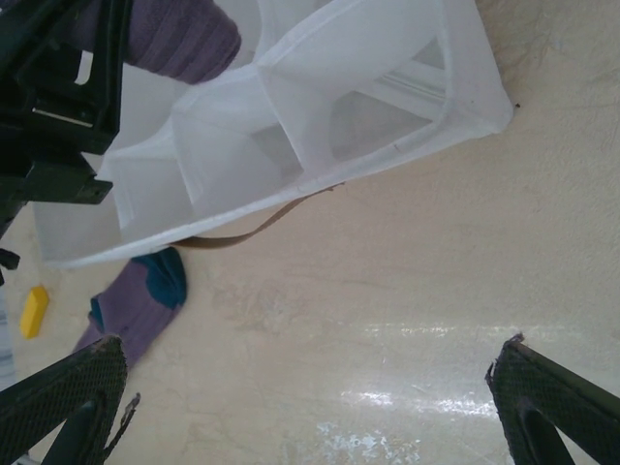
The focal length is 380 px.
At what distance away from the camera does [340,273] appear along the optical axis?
275 millimetres

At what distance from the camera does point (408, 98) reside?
237 mm

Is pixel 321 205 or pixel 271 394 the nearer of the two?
pixel 321 205

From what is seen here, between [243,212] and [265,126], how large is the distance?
12.5 cm

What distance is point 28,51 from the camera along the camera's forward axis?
141mm

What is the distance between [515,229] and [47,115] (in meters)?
0.234

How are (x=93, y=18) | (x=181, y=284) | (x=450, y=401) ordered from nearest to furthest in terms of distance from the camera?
(x=93, y=18) < (x=450, y=401) < (x=181, y=284)

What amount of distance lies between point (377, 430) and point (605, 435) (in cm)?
23.4

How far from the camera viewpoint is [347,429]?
0.283 m

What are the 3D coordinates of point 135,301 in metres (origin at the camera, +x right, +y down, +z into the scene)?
(-0.183, 0.076, 0.404)

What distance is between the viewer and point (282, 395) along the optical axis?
0.316 m

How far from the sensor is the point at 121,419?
1.521 ft

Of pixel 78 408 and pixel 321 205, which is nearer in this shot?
pixel 78 408

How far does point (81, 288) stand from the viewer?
19.67 inches

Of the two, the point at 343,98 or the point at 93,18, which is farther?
the point at 343,98

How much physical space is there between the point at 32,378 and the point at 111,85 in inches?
5.75

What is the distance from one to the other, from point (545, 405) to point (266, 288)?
25.5 cm

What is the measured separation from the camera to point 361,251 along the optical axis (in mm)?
265

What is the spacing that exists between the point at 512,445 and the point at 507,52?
0.198m

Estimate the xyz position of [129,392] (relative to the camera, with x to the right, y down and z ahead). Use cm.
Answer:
(-21.5, 19.6, 45.5)

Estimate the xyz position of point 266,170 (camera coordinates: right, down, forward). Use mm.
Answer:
(-32, -47, 302)

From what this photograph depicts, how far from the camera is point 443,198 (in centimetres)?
23.0

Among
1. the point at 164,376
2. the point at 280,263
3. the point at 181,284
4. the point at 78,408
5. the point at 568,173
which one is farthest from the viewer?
the point at 164,376
